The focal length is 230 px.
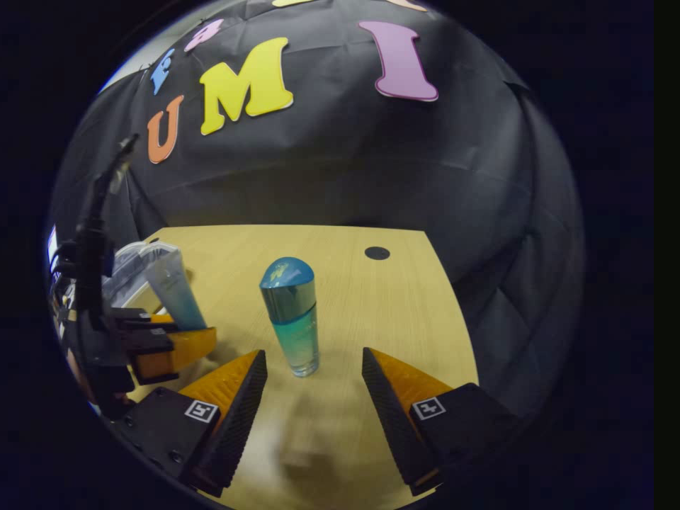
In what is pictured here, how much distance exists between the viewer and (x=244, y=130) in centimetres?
56.3

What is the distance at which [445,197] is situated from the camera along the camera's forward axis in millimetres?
604

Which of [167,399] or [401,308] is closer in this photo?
[167,399]

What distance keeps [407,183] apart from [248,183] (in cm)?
47.2

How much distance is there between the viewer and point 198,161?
2.078ft

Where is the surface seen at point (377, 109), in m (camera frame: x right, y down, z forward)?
(0.113, -0.439, 0.501)

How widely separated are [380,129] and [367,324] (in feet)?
1.766

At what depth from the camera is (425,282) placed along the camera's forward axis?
0.424 meters

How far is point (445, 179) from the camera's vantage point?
57.9cm

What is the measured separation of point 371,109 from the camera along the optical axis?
0.503 m

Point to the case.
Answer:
(133, 273)

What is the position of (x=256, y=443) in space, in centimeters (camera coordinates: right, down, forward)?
(-8.2, 22.8, 15.7)

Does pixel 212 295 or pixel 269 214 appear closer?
pixel 212 295

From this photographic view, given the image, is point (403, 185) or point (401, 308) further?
point (403, 185)

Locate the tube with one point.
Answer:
[176, 290]

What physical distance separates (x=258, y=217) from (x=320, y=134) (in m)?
0.365

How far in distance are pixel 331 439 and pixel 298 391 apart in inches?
3.22

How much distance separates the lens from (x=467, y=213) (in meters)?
0.616

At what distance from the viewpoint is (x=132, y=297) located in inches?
10.64
